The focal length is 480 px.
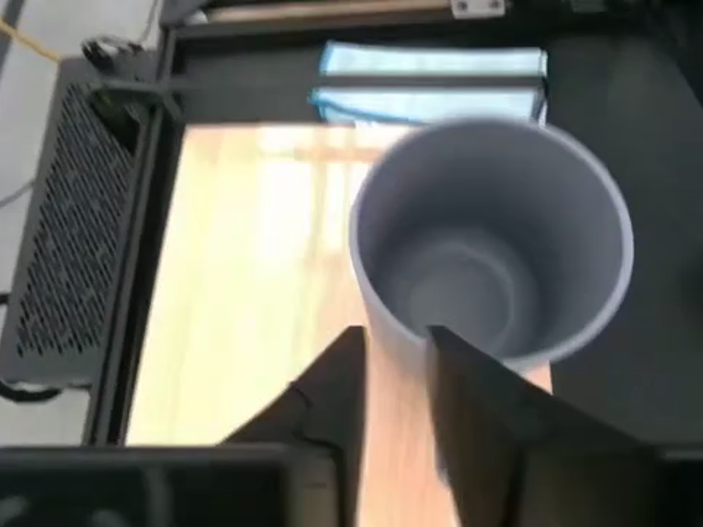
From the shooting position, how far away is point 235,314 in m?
0.222

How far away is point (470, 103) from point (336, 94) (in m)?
0.121

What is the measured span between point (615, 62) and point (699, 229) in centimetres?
17.4

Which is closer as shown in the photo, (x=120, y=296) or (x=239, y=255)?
(x=239, y=255)

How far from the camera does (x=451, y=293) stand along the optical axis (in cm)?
21.5

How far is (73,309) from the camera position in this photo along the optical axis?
686 millimetres

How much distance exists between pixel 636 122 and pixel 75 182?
2.550 ft

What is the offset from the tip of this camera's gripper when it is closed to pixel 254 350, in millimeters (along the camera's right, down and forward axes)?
(-55, 19, 107)

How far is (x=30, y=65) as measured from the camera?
158.0 centimetres

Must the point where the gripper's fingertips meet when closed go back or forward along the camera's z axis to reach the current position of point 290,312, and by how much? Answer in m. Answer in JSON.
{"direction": "forward", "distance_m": 0.112}

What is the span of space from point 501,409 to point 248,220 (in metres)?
0.191

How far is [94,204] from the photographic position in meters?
0.743

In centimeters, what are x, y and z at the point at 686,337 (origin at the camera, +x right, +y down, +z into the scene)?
(24.7, 5.5, 34.5)

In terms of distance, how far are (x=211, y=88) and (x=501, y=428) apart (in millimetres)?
475

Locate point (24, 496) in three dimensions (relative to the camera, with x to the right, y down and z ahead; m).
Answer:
(-0.025, 0.018, 0.036)

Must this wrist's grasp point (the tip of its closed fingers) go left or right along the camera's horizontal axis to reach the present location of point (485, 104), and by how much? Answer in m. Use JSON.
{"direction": "right", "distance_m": 0.106}

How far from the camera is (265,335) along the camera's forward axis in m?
0.218

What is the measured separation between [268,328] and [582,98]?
367 mm

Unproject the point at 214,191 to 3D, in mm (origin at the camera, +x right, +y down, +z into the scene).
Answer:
(-71, -37, 246)

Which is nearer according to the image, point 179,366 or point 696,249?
point 179,366

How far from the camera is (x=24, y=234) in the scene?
2.429 feet

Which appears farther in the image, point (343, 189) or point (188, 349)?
point (343, 189)

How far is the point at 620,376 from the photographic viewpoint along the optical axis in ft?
1.116

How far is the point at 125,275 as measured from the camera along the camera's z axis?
388 mm

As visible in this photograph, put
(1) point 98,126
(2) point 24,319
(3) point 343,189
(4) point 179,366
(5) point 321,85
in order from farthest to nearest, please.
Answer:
(1) point 98,126 > (2) point 24,319 > (5) point 321,85 > (3) point 343,189 > (4) point 179,366

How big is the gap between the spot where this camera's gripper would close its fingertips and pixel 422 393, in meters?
0.106

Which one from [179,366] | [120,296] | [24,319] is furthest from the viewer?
[24,319]
